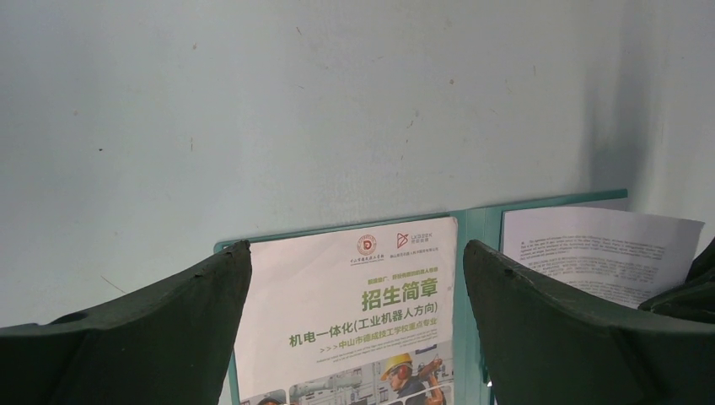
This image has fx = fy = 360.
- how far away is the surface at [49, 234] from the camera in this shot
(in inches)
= 9.2
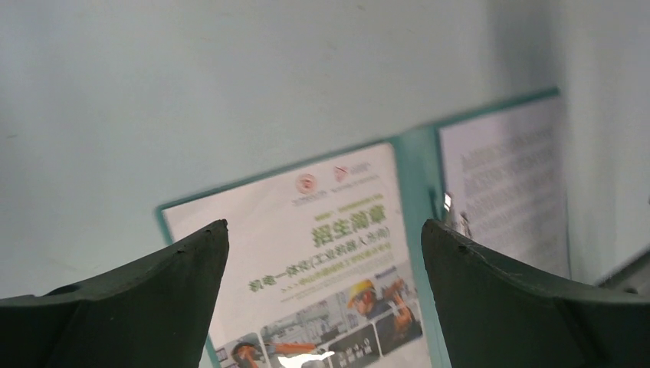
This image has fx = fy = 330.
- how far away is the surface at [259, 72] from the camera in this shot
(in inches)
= 10.7
